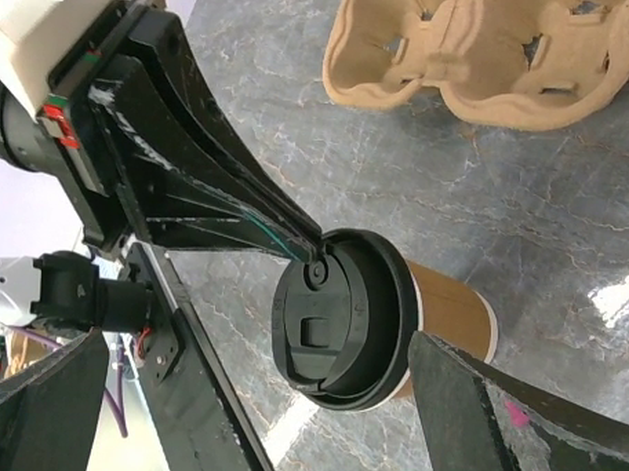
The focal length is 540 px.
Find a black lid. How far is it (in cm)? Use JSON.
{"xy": [345, 307], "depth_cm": 24.3}
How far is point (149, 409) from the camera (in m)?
0.625
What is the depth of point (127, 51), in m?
0.200
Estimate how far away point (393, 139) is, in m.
0.390
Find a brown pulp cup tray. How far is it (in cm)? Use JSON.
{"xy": [526, 36], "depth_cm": 30.6}
